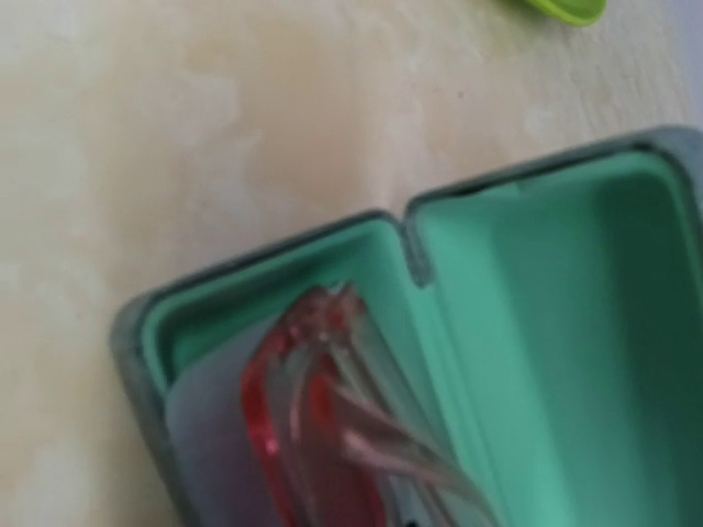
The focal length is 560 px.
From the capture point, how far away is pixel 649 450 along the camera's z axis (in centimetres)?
9.7

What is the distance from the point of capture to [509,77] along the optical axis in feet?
0.654

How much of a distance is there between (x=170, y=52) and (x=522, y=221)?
79 mm

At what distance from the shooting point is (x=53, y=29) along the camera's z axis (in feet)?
0.311

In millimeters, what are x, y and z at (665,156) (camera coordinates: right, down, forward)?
(43, -14, 69)

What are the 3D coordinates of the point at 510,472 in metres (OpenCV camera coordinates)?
(0.038, 0.049, 0.124)

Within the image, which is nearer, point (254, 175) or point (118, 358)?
point (118, 358)

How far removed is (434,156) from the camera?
0.533ft

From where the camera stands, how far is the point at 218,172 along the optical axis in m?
0.115

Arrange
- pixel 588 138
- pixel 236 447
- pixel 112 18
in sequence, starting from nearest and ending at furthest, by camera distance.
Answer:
pixel 236 447
pixel 112 18
pixel 588 138

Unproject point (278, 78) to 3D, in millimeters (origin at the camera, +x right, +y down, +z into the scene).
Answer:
(-16, -44, 129)

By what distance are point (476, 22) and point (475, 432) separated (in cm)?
14.4

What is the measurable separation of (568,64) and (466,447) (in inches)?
7.52

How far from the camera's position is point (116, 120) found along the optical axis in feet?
0.333

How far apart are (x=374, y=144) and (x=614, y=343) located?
0.262 ft

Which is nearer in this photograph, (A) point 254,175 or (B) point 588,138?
(A) point 254,175

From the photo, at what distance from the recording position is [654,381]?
9.0 cm

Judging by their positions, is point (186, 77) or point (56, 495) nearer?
point (56, 495)

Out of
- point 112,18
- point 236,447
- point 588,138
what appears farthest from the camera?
point 588,138

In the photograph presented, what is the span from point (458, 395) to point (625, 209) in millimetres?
61

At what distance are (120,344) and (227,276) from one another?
0.022 m

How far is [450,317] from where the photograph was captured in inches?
4.82

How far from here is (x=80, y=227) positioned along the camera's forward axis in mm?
95
